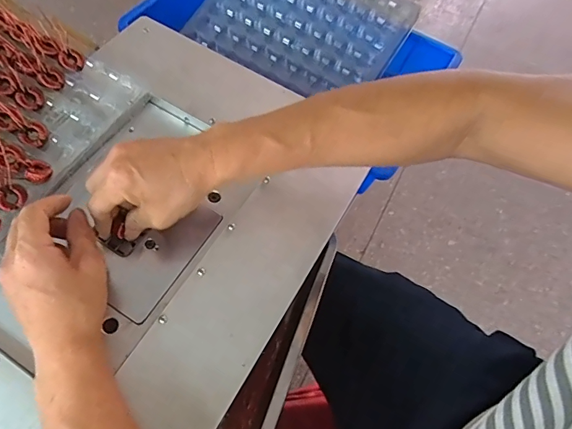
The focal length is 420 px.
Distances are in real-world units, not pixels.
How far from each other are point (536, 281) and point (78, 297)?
4.439 feet

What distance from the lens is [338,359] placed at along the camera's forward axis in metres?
0.571

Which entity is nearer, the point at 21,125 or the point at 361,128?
the point at 361,128

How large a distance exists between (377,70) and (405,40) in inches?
2.63

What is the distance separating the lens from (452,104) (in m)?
0.357

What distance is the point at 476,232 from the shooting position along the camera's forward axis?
1.390m

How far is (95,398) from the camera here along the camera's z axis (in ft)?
0.890

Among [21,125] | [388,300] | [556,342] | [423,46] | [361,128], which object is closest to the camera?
[361,128]

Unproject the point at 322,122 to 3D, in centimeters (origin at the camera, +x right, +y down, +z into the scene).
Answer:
(2.8, -7.5, 36.1)

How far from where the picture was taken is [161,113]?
18.98 inches

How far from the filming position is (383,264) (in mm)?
1292

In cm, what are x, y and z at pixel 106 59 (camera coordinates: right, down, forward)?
(-20.8, -18.0, 47.0)

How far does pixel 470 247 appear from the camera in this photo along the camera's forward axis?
137.3 centimetres

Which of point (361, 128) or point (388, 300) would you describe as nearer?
point (361, 128)

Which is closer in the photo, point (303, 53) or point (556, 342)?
point (303, 53)

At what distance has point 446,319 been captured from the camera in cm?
56.6

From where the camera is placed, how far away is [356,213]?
52.38 inches

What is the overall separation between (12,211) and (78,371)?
6.82 inches

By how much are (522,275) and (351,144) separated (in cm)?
118.5

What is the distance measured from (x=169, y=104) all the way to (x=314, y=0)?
0.326 m

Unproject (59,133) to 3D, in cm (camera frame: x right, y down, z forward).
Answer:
(-23.1, -8.3, 40.6)

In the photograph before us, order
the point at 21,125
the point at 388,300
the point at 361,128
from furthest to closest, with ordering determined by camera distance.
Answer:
the point at 388,300, the point at 21,125, the point at 361,128

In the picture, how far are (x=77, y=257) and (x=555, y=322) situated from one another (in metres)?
1.334
